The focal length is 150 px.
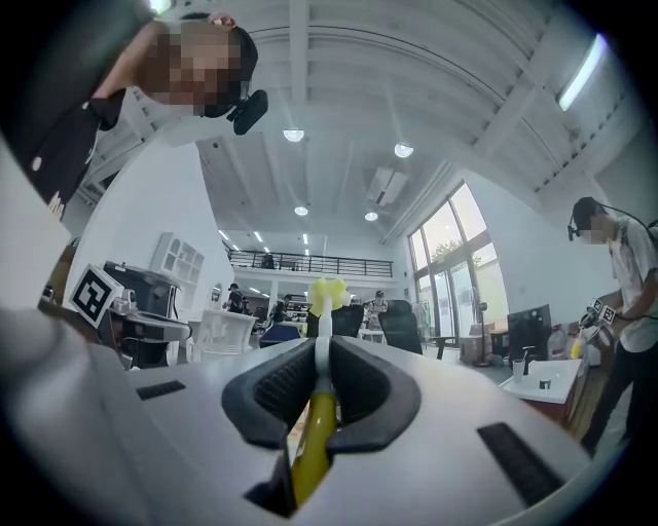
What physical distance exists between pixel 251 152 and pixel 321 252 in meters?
4.623

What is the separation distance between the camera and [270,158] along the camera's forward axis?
13.632 ft

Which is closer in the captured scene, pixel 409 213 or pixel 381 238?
pixel 409 213

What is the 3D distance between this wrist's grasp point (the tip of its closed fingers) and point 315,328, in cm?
125.5

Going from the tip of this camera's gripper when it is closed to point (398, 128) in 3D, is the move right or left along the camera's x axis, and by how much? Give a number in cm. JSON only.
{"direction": "right", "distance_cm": 61.8}

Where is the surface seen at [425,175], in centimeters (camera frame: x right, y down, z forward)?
(298.8, -264.1, 394.9)

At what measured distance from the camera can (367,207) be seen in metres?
5.606

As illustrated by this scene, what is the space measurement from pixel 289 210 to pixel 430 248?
17.784 feet

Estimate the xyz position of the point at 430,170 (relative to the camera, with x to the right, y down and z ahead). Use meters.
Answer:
(3.033, -2.699, 3.714)

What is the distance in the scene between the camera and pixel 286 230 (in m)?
6.630

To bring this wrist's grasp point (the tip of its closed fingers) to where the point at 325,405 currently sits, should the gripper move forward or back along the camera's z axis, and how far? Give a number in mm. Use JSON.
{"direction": "back", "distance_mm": 34}

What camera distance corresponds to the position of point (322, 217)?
20.346 feet

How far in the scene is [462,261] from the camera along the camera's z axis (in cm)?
342.6

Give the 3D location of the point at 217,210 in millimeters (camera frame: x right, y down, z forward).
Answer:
(-4667, -2156, 5579)

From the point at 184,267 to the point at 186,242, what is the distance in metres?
0.446

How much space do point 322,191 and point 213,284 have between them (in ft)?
14.576

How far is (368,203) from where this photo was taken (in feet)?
17.993

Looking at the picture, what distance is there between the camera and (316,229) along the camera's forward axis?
667.9cm

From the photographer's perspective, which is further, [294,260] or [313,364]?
[294,260]

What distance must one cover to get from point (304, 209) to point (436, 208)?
4.721 meters

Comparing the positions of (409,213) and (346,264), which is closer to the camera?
(409,213)

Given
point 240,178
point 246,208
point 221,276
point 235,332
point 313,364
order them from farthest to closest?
point 246,208 > point 240,178 > point 221,276 > point 235,332 > point 313,364

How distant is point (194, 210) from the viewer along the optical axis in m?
2.372

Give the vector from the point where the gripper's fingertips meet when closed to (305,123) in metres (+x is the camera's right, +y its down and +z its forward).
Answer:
(-0.173, -1.178, 0.911)

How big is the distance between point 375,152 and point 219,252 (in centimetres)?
508.0

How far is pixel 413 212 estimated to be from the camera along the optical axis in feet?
16.035

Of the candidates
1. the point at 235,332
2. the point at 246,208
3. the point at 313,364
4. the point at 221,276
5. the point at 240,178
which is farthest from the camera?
the point at 246,208
